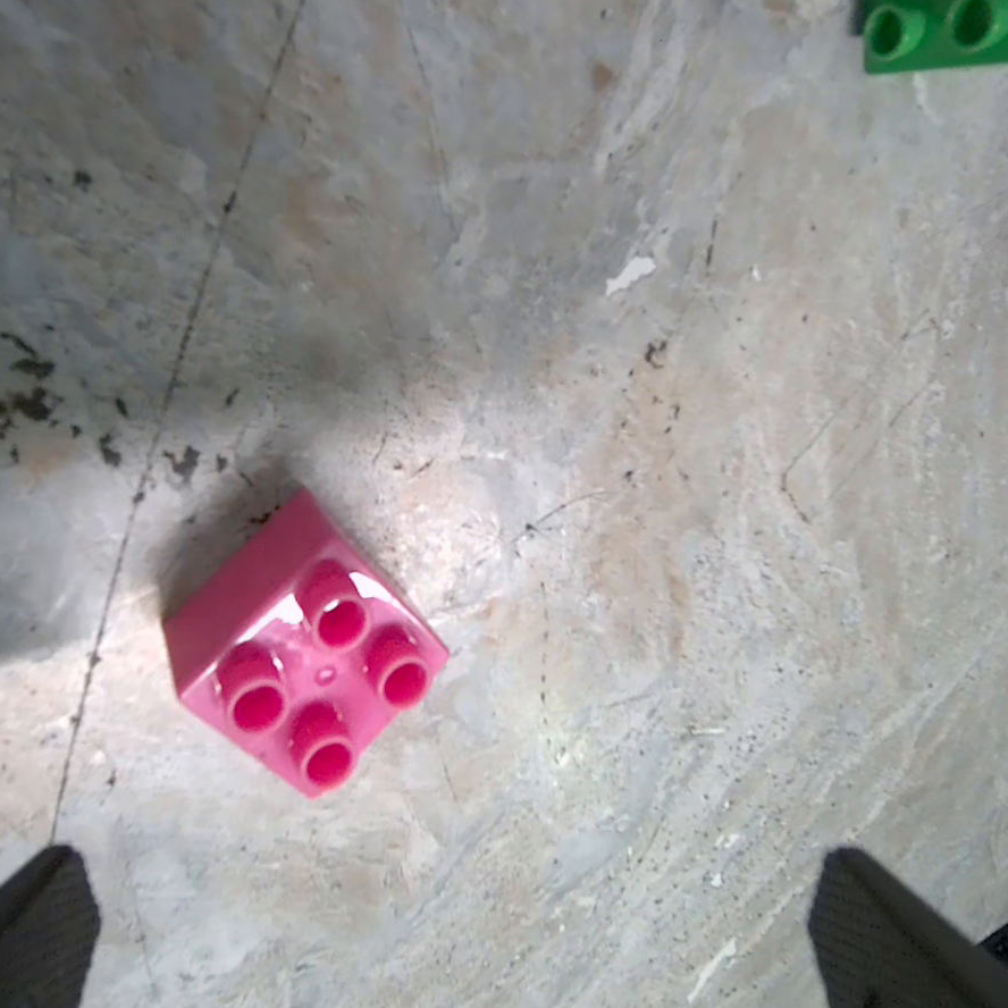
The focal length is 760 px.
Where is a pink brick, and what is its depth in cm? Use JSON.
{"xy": [302, 648], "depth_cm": 11.6}
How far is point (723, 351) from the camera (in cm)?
16.2
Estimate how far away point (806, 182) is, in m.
0.158
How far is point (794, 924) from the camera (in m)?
0.247
